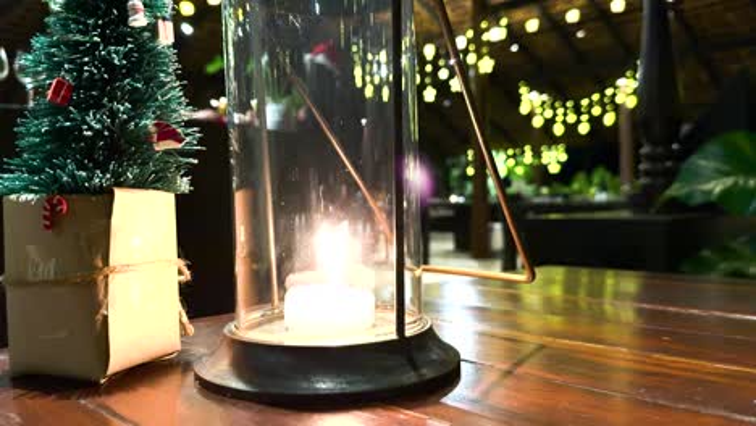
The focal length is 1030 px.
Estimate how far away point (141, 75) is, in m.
0.606
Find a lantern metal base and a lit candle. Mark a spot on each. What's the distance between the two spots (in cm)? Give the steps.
Lantern metal base: pixel (327, 371), depth ≈ 53.8 cm
Lit candle: pixel (331, 289), depth ≈ 58.4 cm
Difference across the image ≈ 4.0 cm
Depth difference = 58.4 - 53.8 = 4.6 cm
Total distance = √(difference across the image² + depth difference²) = √(4.0² + 4.6²) = 6.1 cm
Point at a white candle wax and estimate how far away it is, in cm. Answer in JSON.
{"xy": [328, 309], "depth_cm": 57.2}
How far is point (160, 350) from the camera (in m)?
0.613
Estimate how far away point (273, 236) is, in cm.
62.9
